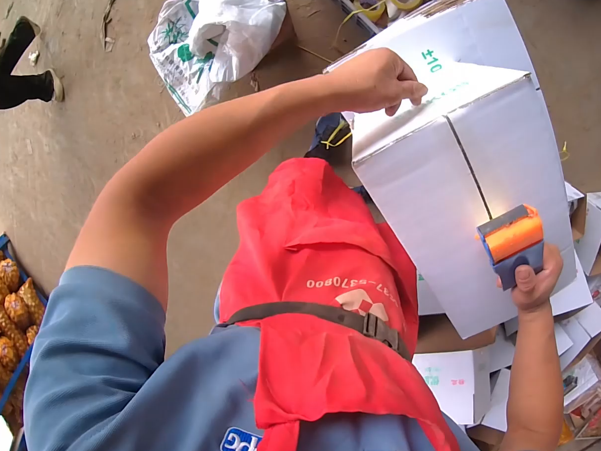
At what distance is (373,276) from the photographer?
1.344ft

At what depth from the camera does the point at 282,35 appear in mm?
1061

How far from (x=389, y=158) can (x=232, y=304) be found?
307 millimetres

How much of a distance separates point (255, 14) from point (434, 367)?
135.4 centimetres

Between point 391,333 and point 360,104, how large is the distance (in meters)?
0.273

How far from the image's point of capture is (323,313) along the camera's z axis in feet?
1.174

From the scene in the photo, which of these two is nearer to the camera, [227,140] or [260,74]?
[227,140]

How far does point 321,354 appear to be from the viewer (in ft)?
0.755

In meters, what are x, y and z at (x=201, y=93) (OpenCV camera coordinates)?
(-0.376, -0.456, 0.979)

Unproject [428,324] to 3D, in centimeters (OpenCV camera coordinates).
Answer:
(46.9, 38.4, 104.3)

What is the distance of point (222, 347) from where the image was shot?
234 millimetres

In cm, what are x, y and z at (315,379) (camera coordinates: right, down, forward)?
(0.6, 11.3, 20.5)

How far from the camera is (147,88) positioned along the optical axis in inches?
50.39

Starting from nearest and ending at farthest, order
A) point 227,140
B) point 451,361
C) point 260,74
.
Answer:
point 227,140, point 451,361, point 260,74

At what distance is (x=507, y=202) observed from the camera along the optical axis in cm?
32.1

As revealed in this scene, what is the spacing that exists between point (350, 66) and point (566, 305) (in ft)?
4.679

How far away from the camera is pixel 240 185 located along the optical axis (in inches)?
57.04

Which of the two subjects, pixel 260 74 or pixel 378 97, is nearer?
pixel 378 97

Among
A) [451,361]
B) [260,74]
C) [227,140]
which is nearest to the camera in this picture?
[227,140]

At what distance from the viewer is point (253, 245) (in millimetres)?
499

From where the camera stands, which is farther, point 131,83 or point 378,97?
point 131,83

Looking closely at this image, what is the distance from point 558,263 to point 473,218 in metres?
0.129

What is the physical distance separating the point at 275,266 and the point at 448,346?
0.907 meters
